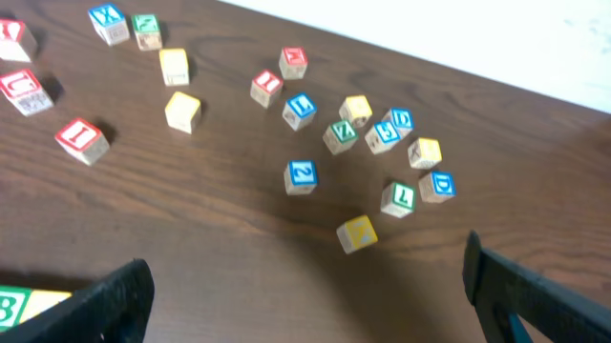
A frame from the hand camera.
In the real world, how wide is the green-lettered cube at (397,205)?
41 mm
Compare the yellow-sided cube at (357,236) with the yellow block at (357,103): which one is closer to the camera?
the yellow-sided cube
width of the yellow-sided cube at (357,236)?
39 mm
